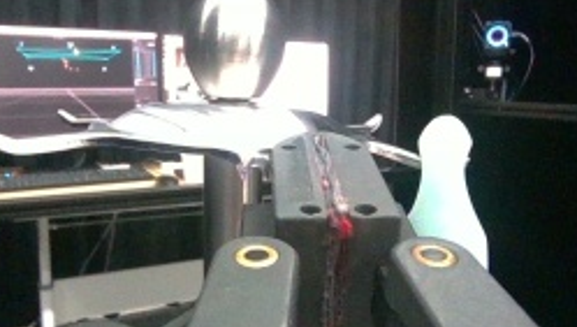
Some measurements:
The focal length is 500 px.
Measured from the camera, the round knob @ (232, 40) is 14.4 centimetres away.
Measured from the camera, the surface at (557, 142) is 130.8 centimetres away.
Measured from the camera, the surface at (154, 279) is 170.6 centimetres away.
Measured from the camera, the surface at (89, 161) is 159.5 centimetres away.
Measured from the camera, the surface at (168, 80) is 163.4 centimetres away.
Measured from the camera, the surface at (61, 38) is 145.7 centimetres away.
